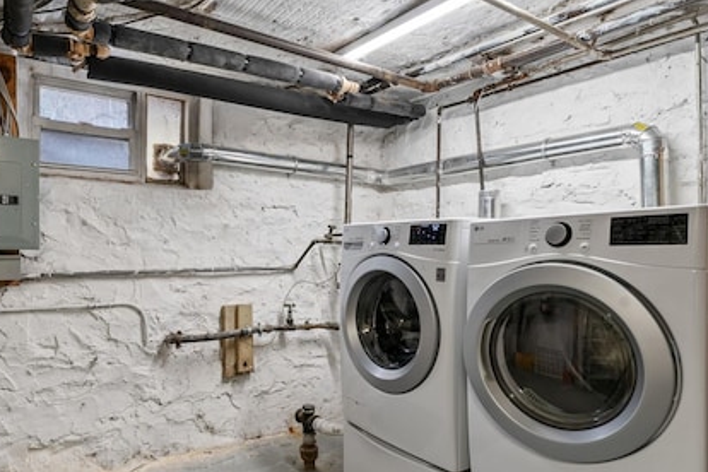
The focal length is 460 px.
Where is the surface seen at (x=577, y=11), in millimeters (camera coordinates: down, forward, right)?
(-908, 2027, 887)

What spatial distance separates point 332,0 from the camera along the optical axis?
6.22 feet

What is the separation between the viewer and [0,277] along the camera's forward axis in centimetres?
184

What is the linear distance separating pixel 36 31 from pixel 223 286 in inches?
59.9

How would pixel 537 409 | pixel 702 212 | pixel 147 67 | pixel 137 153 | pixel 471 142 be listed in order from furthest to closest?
pixel 471 142 → pixel 137 153 → pixel 147 67 → pixel 537 409 → pixel 702 212

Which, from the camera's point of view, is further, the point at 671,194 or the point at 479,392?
the point at 671,194

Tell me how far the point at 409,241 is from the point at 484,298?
408mm

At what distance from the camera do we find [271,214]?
9.36ft

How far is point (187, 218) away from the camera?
2.54 m

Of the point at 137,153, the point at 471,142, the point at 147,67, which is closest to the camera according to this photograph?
the point at 147,67

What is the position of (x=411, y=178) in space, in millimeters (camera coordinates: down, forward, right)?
(-377, 3167, 360)

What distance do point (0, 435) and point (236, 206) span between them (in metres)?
1.65

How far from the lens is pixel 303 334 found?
296 centimetres

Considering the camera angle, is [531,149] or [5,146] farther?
[531,149]

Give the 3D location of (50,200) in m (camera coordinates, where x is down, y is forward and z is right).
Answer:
(-0.17, 2.13, -1.50)

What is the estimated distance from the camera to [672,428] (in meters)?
1.28

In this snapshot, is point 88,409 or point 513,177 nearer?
point 88,409

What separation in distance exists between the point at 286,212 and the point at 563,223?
180cm

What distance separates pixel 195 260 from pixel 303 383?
108 centimetres

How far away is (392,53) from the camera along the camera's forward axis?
8.07 ft

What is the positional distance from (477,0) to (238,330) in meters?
2.01

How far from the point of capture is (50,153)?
2.21 metres

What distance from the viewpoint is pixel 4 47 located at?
6.62 feet
